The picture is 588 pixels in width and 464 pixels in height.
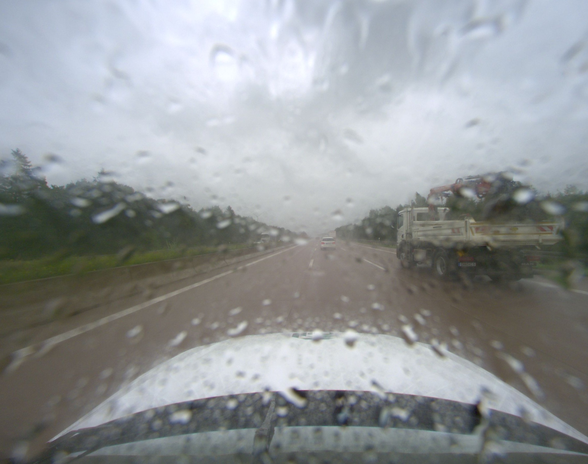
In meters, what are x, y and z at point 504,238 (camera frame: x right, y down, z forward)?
(5.03, 0.15, 5.73)

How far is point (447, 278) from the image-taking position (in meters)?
7.74

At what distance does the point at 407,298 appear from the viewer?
5.85m

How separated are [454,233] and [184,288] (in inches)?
325

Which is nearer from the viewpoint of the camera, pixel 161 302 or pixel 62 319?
pixel 62 319

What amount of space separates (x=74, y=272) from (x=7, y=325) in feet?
5.44

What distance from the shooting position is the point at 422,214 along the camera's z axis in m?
10.7

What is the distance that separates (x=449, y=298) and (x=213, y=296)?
5.90m

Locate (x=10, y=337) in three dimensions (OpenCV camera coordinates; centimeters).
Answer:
(-463, 172, 447)

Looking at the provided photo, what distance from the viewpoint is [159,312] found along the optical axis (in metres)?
5.45

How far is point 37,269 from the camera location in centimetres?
552

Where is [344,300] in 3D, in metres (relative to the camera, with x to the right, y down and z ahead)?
(1.21, 1.60, 5.88)

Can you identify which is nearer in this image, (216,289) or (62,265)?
(62,265)

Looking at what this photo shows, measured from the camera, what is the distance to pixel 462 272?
20.5 feet

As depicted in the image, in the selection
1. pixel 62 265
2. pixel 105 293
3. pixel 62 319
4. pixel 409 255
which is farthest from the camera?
pixel 409 255

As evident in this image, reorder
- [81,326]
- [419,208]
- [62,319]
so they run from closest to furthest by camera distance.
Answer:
[81,326], [62,319], [419,208]

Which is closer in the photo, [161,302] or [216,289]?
[161,302]

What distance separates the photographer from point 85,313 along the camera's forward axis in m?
5.65

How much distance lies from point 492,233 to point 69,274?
978 cm

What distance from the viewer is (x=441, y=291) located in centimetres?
657

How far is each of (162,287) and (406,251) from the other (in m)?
10.0

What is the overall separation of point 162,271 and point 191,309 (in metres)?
3.94

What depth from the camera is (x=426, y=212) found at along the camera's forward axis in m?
10.8
